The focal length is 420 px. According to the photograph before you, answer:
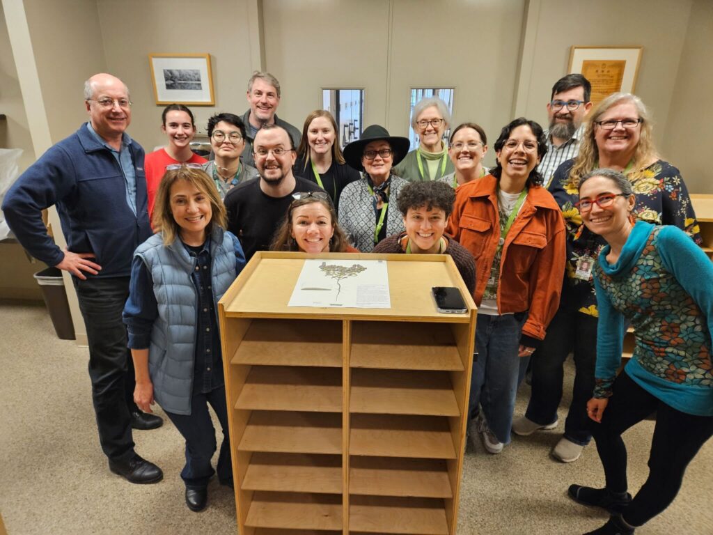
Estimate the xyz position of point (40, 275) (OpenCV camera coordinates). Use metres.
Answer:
(-2.33, 0.06, 3.08)

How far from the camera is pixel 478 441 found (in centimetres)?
229

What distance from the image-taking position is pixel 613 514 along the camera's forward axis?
1728mm

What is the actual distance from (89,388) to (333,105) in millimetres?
2873

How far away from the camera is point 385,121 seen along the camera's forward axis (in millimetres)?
3746

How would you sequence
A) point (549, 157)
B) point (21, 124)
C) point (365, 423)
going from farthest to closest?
point (21, 124), point (549, 157), point (365, 423)

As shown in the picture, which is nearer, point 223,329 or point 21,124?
point 223,329

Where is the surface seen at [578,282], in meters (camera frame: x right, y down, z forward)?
(1.01, 0.07, 1.91)

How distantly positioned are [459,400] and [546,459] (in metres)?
1.30

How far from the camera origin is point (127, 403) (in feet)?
7.14

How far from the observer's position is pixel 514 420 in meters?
2.42

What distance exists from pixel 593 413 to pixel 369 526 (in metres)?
0.97

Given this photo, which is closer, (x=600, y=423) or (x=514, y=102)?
(x=600, y=423)

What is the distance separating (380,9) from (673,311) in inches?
126

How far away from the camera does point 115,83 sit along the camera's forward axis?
1.81 m

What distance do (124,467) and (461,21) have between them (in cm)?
386

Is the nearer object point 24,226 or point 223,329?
point 223,329

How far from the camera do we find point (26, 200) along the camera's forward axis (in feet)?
5.51

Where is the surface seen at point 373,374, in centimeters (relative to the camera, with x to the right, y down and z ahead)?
(6, 36, 142)

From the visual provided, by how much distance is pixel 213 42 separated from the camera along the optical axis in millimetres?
3395

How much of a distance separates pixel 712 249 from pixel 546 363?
1309mm

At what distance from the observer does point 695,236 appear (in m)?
1.88

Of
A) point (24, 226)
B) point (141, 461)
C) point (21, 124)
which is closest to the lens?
point (24, 226)
